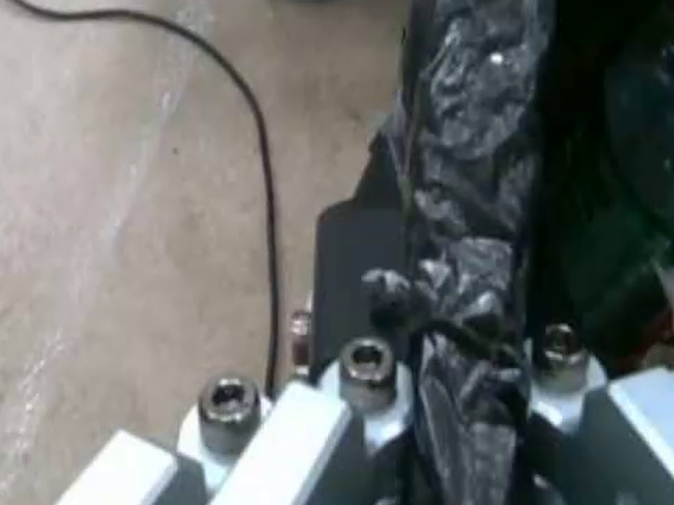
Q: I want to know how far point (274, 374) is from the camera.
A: Roughly 49.4 centimetres.
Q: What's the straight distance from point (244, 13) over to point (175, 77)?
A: Estimated: 8.7 centimetres.
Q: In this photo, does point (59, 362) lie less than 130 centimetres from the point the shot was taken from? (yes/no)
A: Yes.
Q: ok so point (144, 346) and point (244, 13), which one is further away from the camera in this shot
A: That's point (244, 13).
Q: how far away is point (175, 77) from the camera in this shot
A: Looks like 65.4 centimetres.
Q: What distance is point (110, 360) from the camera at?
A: Roughly 51.7 centimetres from the viewpoint.
